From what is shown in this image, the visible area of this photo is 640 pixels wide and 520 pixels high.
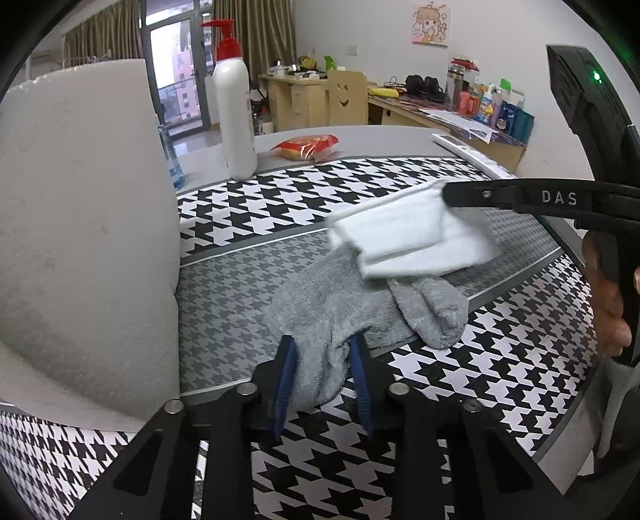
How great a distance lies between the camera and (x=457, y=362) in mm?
129

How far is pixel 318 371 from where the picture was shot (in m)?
0.107

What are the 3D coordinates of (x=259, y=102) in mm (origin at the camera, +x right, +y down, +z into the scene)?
(-734, -2051, 2262)

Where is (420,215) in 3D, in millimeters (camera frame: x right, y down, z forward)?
(67, -43, 155)

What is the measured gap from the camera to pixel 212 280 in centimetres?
16.7

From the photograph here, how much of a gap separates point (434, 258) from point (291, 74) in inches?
106.68

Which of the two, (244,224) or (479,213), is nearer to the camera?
(479,213)

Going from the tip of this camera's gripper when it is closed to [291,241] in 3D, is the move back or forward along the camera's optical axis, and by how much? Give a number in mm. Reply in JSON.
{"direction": "forward", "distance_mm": 64}

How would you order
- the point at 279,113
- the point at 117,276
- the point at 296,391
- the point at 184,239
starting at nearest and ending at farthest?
the point at 117,276, the point at 296,391, the point at 184,239, the point at 279,113

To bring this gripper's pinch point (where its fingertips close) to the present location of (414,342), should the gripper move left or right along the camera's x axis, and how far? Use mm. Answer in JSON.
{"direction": "right", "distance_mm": 56}

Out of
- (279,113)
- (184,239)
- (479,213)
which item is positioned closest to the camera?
(479,213)

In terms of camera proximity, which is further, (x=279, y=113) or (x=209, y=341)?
(x=279, y=113)

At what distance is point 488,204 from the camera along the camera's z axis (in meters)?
0.131

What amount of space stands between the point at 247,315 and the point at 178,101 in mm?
3992

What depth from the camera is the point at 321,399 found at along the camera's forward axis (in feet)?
0.372

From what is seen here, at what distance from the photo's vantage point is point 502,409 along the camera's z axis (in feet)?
0.347

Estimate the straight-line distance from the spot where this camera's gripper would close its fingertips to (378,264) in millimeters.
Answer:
52

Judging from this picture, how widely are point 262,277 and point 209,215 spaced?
0.105 m

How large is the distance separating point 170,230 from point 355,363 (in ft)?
0.506

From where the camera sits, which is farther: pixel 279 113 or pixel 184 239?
pixel 279 113

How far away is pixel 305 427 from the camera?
4.26 inches

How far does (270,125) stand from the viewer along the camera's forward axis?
2.254 meters

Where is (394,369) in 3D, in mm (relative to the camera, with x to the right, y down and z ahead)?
(41, 51, 129)

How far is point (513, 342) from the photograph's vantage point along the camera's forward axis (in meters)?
0.135

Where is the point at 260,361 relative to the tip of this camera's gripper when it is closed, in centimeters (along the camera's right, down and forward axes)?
(-3.5, 1.2, 0.0)

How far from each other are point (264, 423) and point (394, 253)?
11.0 centimetres

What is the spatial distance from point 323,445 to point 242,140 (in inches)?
10.89
